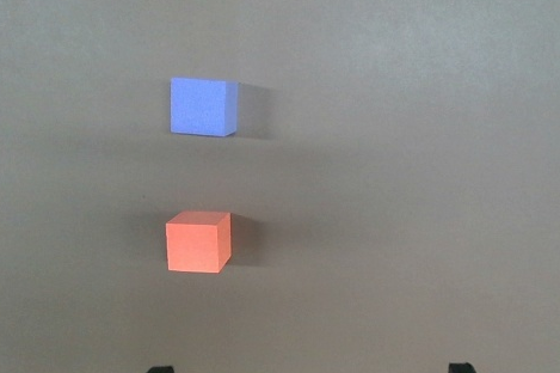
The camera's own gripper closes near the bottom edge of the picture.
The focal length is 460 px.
[INFO] end effector lateral offset to the orange block seen at 198,237 (cm; positive means left): 15.5
[INFO] the blue block seen at 203,105 left/right of gripper: left
[INFO] fingertips to the orange block seen at 198,237 along approach axis (cm): 37.9
[INFO] the blue block seen at 203,105 vertical offset from gripper line, gripper frame (cm; use signs: + is up): 12.6
[INFO] approach-axis distance from the gripper tips to the blue block seen at 203,105 (cm): 35.6
